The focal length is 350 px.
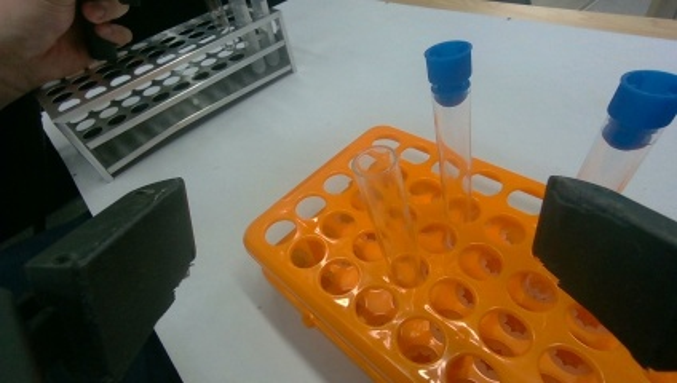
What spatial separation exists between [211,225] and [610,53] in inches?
15.98

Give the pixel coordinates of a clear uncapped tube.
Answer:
(387,208)

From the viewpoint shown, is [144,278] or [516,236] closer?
[144,278]

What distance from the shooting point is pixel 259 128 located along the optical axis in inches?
13.85

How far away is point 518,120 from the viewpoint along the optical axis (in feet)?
0.955

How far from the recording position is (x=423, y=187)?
0.194 m

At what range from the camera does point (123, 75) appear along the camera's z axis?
327mm

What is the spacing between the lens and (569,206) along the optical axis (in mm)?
73

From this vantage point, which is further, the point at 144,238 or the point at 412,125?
the point at 412,125

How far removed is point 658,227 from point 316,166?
24.7cm

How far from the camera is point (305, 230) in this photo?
0.598ft

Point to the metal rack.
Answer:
(160, 86)

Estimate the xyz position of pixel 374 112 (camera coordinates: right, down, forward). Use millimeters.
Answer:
(35, -76, 336)

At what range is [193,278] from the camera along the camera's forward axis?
23.4cm

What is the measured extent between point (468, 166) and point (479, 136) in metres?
0.149

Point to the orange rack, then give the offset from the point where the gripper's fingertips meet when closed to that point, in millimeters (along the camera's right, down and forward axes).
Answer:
[315,238], offset (-20, 18, 66)

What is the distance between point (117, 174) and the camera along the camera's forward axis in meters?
0.339

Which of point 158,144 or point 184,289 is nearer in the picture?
point 184,289

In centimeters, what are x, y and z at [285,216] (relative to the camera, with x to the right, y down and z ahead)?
(-2.9, 1.4, 19.3)

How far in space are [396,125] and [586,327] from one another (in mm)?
222
